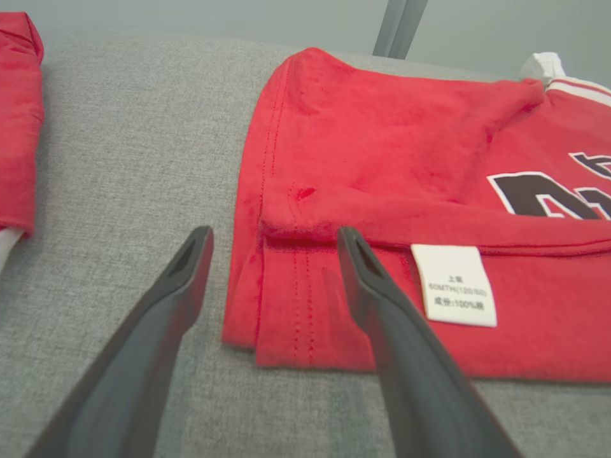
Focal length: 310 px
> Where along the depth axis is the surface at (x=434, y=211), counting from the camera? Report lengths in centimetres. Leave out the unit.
13.5
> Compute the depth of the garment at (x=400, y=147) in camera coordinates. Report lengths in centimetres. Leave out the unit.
18.9
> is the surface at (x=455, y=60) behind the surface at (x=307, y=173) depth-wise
Yes
